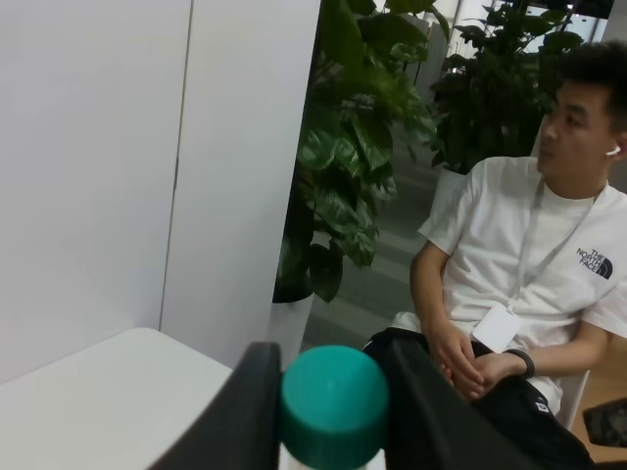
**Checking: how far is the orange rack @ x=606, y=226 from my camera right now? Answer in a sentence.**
This photo doesn't show any orange rack.

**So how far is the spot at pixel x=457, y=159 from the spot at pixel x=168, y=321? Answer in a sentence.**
The distance of the spot at pixel x=457, y=159 from the spot at pixel x=168, y=321 is about 223.9 centimetres.

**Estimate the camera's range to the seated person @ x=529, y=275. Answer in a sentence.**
The distance from the camera to the seated person @ x=529, y=275 is 113.8 centimetres.

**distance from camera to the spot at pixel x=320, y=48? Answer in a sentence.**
Looking through the camera, the spot at pixel x=320, y=48 is about 125.9 centimetres away.

